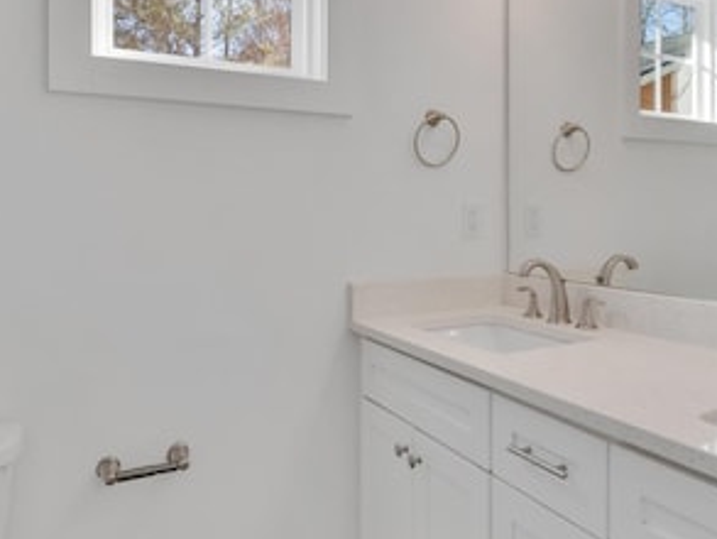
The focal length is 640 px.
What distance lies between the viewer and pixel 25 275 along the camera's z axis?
1.51 m

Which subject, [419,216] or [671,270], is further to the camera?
[419,216]

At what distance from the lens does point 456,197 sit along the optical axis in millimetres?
1978

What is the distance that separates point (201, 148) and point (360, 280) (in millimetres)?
567

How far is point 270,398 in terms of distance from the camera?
178 cm

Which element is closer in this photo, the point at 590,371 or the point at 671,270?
the point at 590,371

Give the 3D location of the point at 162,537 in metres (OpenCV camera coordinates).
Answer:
(-0.47, 0.66, 1.70)

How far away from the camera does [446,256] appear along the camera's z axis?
198cm

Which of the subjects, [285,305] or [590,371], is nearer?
[590,371]

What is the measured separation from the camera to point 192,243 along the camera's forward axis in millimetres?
1651

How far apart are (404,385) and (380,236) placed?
464 millimetres

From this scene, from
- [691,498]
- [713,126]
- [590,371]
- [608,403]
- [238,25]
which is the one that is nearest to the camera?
[691,498]

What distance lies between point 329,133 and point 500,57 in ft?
2.23

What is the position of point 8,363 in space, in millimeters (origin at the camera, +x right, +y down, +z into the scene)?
(-762, 199, 1509)

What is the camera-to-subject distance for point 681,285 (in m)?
1.56

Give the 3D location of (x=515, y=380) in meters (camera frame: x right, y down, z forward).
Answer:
(0.30, 0.20, 1.18)

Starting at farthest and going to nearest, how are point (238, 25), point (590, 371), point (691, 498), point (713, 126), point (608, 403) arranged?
point (238, 25) > point (713, 126) > point (590, 371) > point (608, 403) > point (691, 498)

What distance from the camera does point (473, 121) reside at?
1.99m

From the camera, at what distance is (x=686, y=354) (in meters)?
1.41

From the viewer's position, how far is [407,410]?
5.28 feet

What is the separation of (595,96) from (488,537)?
1.21 m

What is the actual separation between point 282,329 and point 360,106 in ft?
2.16

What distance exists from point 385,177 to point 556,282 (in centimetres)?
58
